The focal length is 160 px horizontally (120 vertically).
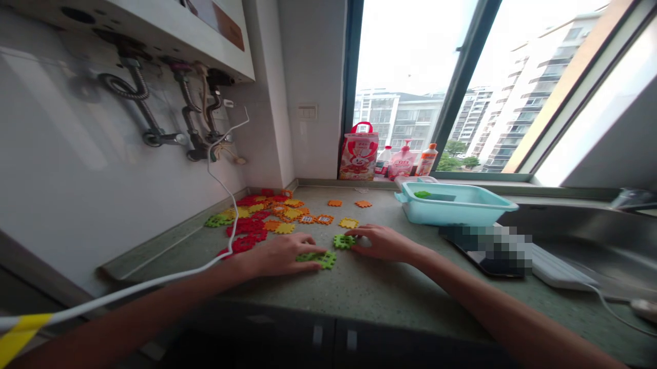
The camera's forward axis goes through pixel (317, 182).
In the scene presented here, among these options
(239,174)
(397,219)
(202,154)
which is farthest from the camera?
(239,174)

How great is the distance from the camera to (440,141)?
2.409 feet

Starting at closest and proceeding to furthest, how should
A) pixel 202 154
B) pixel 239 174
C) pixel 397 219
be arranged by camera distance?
pixel 202 154 → pixel 397 219 → pixel 239 174

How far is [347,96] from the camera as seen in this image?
0.70 m

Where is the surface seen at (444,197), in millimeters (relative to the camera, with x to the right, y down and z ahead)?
(439, 71, 550)

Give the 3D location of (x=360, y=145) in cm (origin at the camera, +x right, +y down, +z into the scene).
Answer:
(17.8, -20.7, 67.5)

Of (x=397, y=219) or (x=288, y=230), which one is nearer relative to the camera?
(x=288, y=230)

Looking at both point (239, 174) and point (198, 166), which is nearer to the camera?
point (198, 166)

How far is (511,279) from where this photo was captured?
1.028 feet

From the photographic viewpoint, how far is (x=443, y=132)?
71.8cm

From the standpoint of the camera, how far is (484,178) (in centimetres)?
86.9

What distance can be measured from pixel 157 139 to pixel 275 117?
340 mm

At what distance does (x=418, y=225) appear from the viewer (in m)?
0.48

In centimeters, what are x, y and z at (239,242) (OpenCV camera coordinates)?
(-20.4, 20.5, 41.0)

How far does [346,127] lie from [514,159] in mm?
934

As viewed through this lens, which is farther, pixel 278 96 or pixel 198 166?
pixel 278 96

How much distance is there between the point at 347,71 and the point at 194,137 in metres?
0.67

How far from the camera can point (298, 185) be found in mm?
827

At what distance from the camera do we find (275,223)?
0.49 meters

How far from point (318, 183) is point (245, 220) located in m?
0.43

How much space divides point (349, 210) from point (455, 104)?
0.73 m

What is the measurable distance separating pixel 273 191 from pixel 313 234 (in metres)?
0.33

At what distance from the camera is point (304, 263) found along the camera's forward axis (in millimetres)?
311
